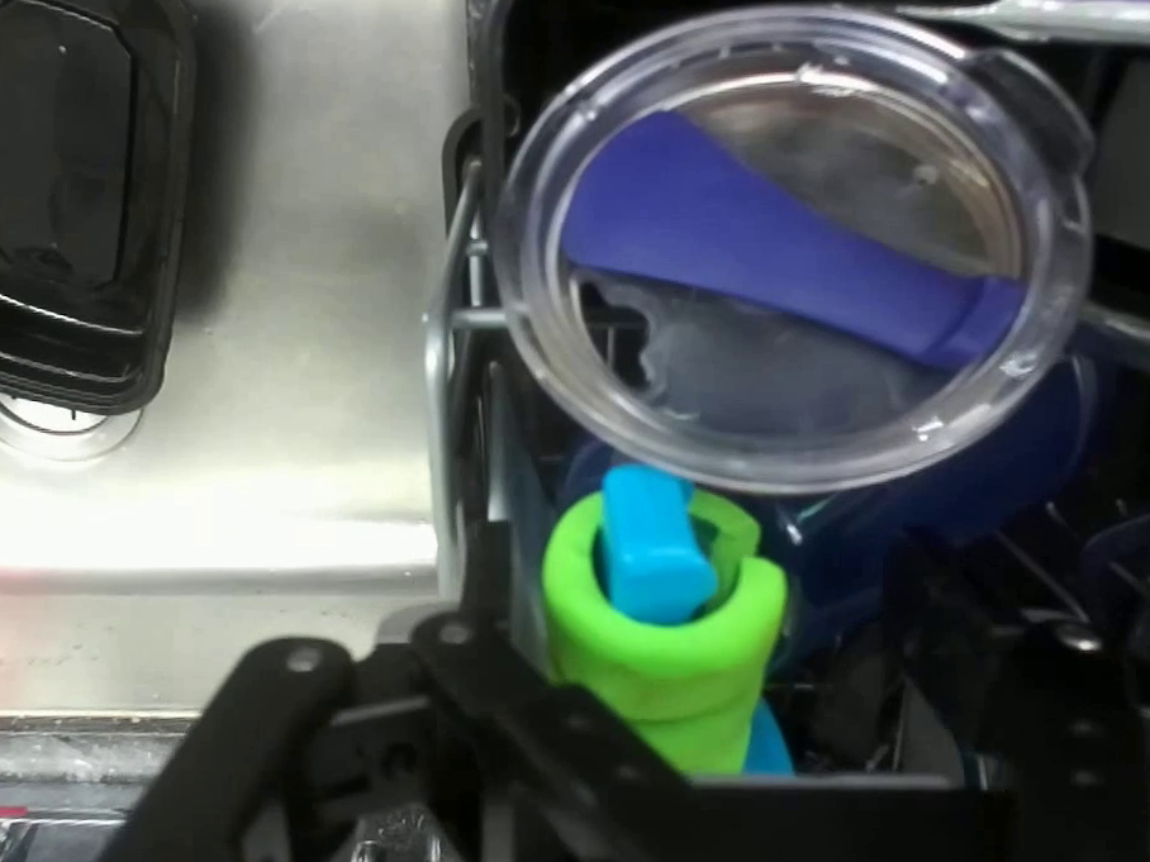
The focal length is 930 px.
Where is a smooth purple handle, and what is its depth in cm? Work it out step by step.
Pixel: (682, 219)
Edge pixels: (581, 177), (1021, 302)
Apparent span = sqrt((1021 - 581)^2 + (302 - 177)^2) = 457 px
Actual span: about 7.1 cm
Depth = focal length * actual span / apparent span = 930 * 7.1 / 457 = 14.4 cm
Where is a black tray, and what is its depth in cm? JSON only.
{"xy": [12, 103], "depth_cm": 45.0}
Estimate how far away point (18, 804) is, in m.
0.490
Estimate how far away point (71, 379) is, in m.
0.485
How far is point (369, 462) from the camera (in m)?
0.556
